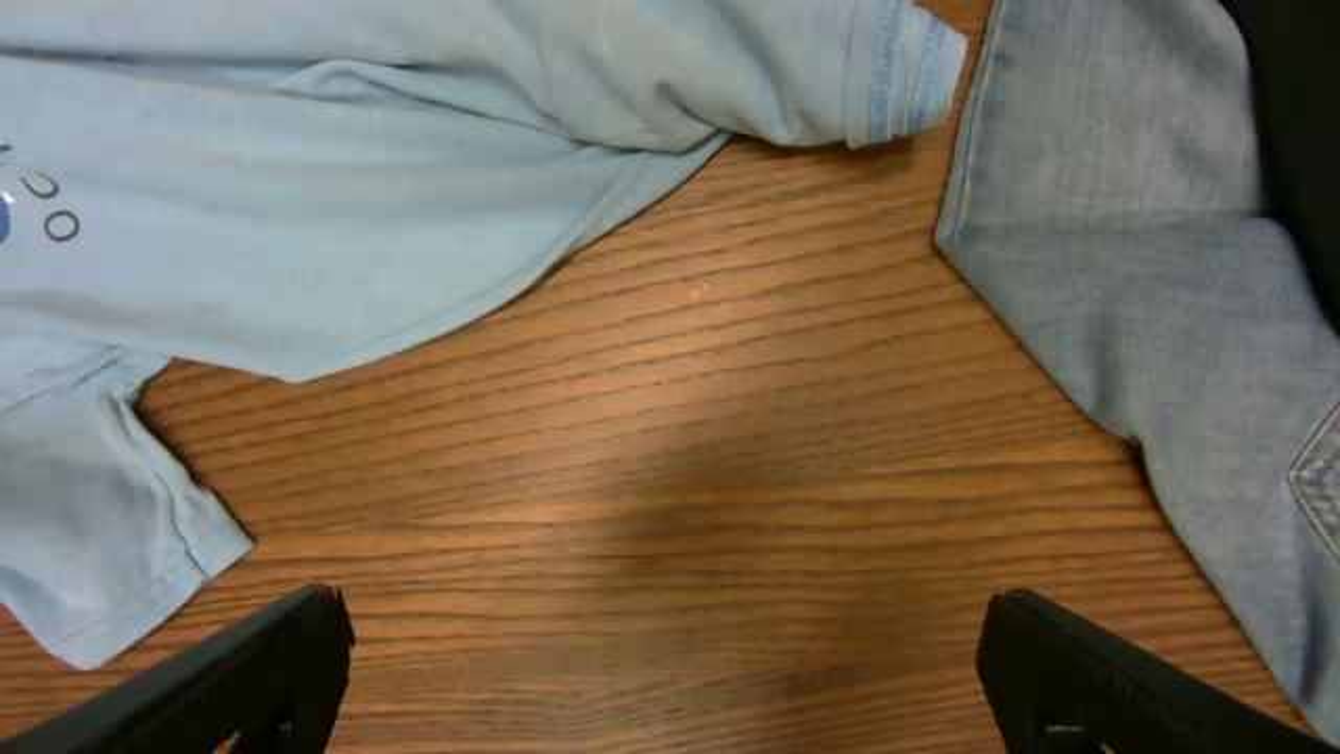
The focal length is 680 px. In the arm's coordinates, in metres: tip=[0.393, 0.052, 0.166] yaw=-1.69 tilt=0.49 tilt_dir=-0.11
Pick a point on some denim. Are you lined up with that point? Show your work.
Denim: at (1110, 233)
Going straight down, the gripper lands at: (668, 487)
Offset right in the picture ≈ 0.168 m
Offset up in the picture ≈ 0.099 m
Picture right, in the arm's axes = (cos(yaw), sin(yaw)) = (cos(-1.69), sin(-1.69)) = (-0.119, -0.993)
Picture up, in the arm's axes = (-sin(yaw), cos(yaw)) = (0.993, -0.119)
Move = offset right * picture right + offset up * picture up = 0.168 * (-0.119, -0.993) + 0.099 * (0.993, -0.119) = (0.078, -0.179) m
Target = tip + move = (0.393, 0.052) + (0.078, -0.179) = (0.471, -0.127) m
Distance to move = sqrt(0.078^2 + (-0.179)^2) = 0.195 m
Lined up (within 0.02 m)? 0.195 >= 0.02, so no
